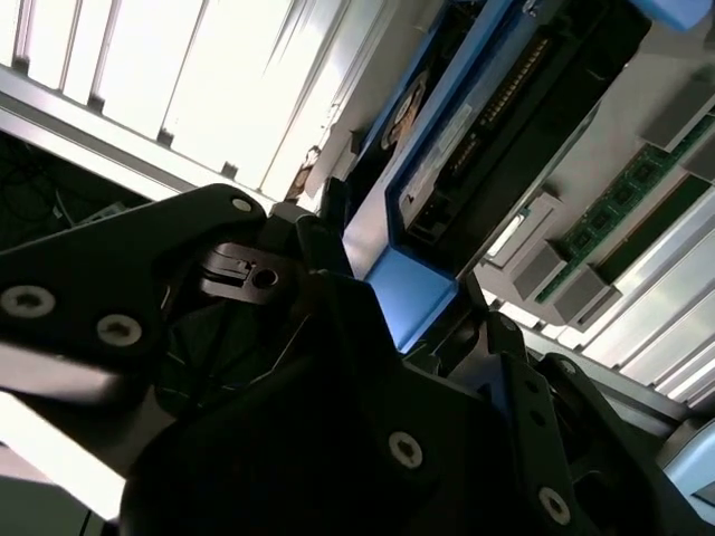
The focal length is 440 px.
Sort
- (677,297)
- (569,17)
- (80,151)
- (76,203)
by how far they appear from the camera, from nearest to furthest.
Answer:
(569,17) → (80,151) → (677,297) → (76,203)

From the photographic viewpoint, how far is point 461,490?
0.069 metres

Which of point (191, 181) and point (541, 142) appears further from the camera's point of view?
point (191, 181)

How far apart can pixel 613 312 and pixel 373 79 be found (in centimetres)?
23.2

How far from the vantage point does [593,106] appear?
3.72 inches

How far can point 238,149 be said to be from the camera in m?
0.254

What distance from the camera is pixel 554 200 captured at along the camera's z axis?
250 mm

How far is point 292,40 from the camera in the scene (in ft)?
0.739

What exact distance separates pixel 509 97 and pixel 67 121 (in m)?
0.248

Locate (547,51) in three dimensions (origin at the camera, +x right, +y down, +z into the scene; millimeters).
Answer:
(40, -45, 92)

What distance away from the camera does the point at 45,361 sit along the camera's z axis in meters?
0.057

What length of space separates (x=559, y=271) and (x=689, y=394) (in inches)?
7.88

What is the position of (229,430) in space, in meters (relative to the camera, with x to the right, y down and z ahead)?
(-0.018, 0.024, 0.063)

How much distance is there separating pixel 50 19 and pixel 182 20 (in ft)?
0.217

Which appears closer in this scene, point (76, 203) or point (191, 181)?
point (191, 181)

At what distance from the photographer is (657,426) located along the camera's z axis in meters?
0.371

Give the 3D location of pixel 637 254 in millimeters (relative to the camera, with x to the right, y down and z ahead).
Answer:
(172, -7, 268)

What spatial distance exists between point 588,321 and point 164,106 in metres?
0.284

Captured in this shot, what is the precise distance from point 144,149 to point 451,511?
254 mm

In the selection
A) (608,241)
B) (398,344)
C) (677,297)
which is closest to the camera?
(398,344)

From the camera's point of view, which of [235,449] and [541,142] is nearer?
[235,449]

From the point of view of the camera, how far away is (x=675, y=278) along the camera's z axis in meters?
0.298

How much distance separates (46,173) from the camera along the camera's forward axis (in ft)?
3.577
